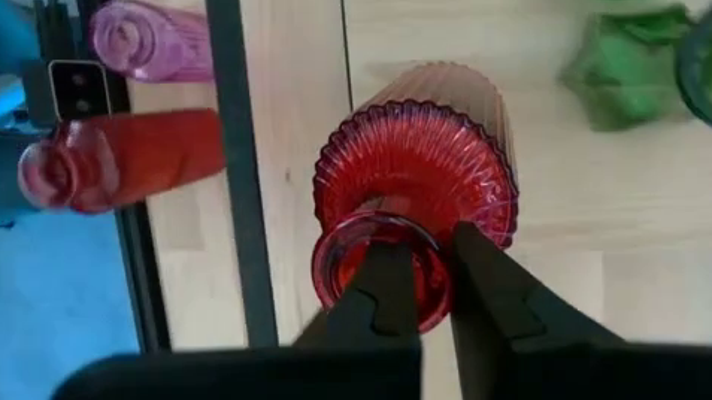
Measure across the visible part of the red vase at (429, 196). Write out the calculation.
Physical size ≈ 5.4 cm
Endpoints: (313, 194), (516, 198)
Size in pixels = √((516 − 313)² + (198 − 194)²) = 203 px
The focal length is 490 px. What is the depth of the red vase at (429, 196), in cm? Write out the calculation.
Depth = focal length × physical size / size in pixels = 490 × 5.4 / 203 = 13.0 cm
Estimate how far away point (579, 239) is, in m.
0.262
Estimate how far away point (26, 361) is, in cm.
163.1
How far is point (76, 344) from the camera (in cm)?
155.8
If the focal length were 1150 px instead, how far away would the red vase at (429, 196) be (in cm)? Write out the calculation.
Depth = focal length × physical size / size in pixels = 1150 × 5.4 / 203 = 30.6 cm
